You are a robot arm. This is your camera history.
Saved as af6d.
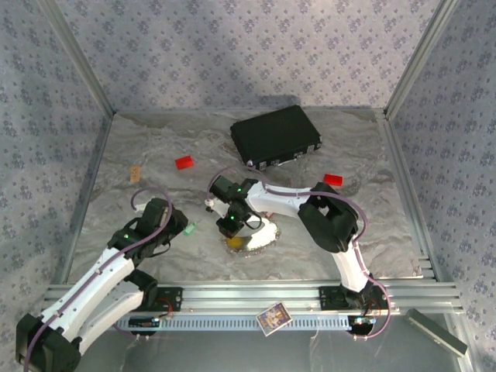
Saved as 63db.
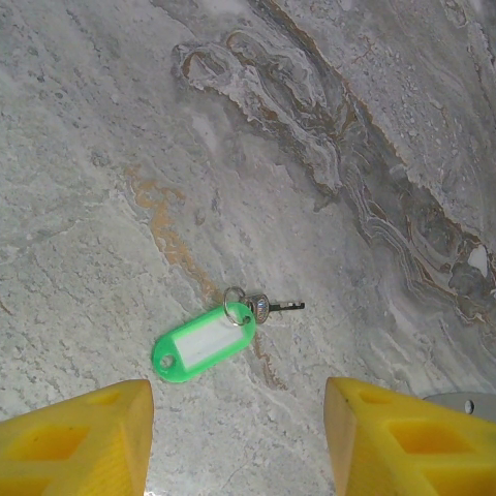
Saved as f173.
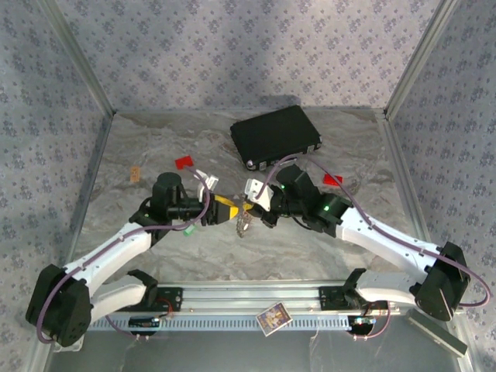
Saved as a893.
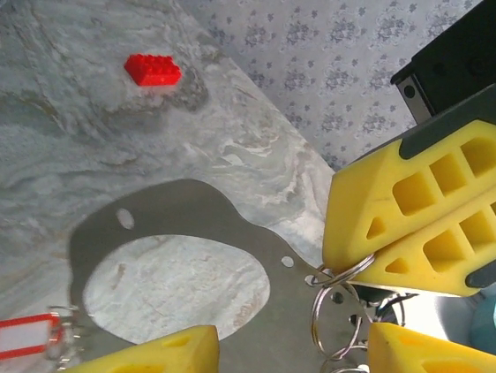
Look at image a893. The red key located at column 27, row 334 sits 21.0 centimeters from the gripper's fingertips.
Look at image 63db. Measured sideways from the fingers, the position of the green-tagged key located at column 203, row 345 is 1.4 centimeters left.
